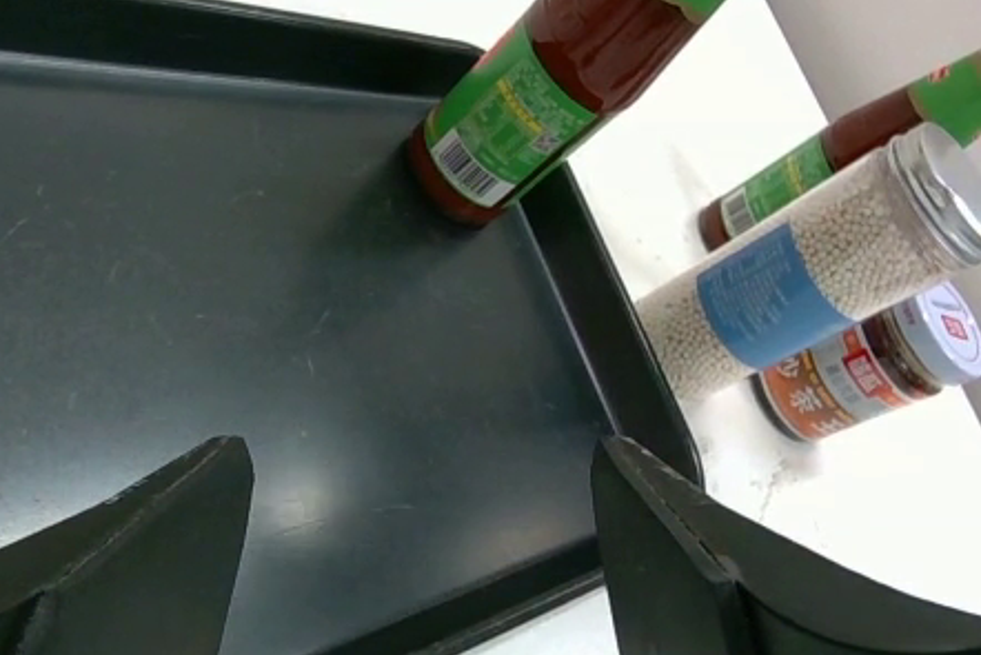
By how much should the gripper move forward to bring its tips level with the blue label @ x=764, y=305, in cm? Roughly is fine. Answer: about 17 centimetres
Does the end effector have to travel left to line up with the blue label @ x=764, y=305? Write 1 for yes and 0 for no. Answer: 0
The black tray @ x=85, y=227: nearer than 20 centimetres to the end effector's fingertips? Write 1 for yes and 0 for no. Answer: 1
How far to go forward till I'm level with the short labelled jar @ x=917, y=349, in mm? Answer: about 176 millimetres
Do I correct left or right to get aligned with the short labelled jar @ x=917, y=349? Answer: right
